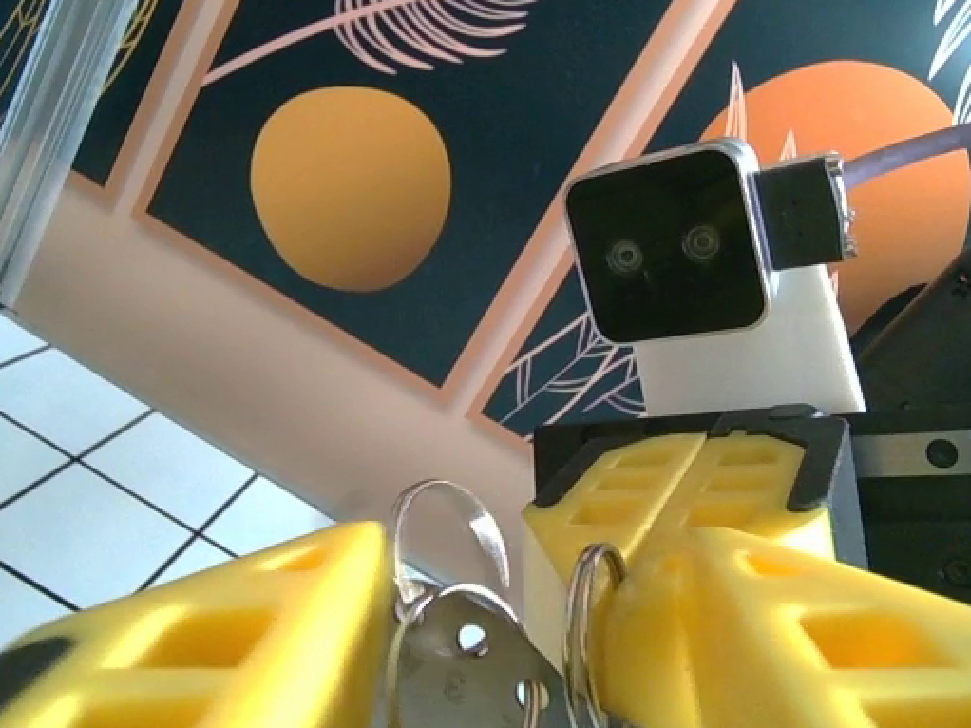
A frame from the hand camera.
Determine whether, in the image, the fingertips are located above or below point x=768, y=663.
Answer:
Above.
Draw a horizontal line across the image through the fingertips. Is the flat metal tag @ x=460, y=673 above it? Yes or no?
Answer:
No.
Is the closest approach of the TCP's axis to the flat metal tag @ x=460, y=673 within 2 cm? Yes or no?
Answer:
No.
